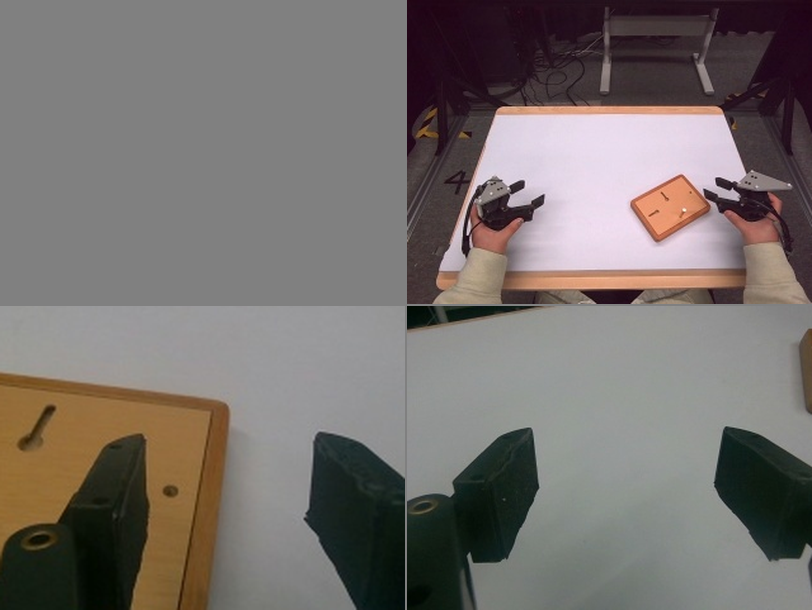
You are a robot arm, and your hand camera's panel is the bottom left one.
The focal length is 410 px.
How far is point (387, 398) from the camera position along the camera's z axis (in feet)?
0.826

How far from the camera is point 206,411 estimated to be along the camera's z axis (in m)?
0.205

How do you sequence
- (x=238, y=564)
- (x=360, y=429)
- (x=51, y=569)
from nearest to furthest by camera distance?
(x=51, y=569) → (x=238, y=564) → (x=360, y=429)

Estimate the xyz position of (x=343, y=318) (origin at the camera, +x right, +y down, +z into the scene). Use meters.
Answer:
(0.109, -0.108, 0.311)

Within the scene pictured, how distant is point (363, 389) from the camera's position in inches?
10.05

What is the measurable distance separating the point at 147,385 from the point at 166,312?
85mm

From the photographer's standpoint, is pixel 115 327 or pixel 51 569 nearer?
pixel 51 569

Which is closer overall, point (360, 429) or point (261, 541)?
point (261, 541)

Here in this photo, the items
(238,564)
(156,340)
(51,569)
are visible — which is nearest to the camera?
(51,569)

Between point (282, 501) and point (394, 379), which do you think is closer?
point (282, 501)

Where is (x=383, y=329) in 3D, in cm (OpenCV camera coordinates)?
(13.6, -9.7, 30.4)

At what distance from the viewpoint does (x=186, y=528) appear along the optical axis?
0.536 feet

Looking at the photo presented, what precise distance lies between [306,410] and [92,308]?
0.173 meters

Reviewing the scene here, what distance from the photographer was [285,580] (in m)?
0.171

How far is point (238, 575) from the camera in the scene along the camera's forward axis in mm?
171

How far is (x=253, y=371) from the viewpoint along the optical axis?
0.850 ft

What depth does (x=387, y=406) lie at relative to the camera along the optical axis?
0.812 feet

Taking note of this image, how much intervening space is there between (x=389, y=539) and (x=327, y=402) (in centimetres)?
18.2

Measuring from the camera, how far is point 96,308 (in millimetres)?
294

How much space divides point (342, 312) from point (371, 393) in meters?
0.097

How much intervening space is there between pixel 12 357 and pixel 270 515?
0.611ft

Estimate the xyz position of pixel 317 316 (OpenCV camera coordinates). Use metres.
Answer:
(0.089, -0.109, 0.309)

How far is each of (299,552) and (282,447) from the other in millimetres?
60
